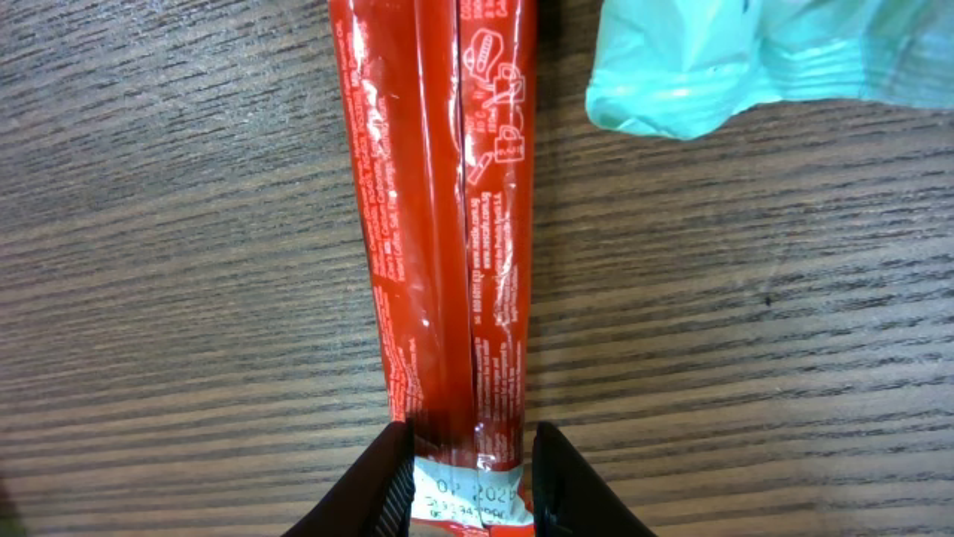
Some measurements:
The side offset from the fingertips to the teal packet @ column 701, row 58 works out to 2.5 cm to the right.
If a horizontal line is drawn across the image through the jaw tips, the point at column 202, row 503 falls below it.
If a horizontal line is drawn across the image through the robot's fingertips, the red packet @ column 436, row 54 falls above it.
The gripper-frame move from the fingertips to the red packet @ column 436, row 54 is 0.5 cm to the left, 7.0 cm up and 0.1 cm back.
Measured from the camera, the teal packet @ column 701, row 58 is 5.3 cm away.
